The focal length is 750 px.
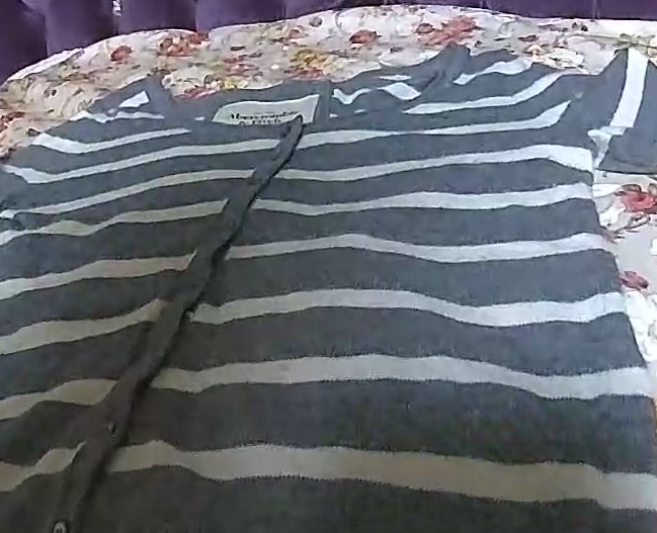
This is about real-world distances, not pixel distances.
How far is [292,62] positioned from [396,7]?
0.372ft

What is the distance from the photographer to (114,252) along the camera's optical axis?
345 mm

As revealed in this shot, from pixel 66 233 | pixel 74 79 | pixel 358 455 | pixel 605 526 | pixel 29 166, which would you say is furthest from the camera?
pixel 74 79

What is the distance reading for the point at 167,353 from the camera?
0.913 feet

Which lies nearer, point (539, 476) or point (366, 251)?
point (539, 476)

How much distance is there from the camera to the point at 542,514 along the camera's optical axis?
0.665 feet

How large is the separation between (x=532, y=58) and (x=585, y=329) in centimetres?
30.7

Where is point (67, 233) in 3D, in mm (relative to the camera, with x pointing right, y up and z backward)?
(-129, 20, -363)

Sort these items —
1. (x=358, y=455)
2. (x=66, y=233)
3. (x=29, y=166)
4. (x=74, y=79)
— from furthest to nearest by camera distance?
(x=74, y=79) > (x=29, y=166) > (x=66, y=233) > (x=358, y=455)

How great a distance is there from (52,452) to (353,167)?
210mm

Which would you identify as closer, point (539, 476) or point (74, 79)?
point (539, 476)

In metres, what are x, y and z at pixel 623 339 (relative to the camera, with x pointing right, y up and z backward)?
(0.102, -0.023, -0.250)

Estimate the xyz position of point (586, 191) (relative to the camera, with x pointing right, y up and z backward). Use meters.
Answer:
(0.114, 0.036, -0.327)

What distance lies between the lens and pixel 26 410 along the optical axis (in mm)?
275

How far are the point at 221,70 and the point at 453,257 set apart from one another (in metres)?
0.344

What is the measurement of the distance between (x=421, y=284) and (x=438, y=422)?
7.3 cm

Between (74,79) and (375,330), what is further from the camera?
(74,79)

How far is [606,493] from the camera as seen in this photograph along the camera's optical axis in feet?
0.670

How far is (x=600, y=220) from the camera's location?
1.060 feet

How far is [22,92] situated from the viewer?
68.3cm

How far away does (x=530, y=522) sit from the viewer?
0.659 feet

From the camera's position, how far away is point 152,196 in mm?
381

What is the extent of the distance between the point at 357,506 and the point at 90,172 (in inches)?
11.46
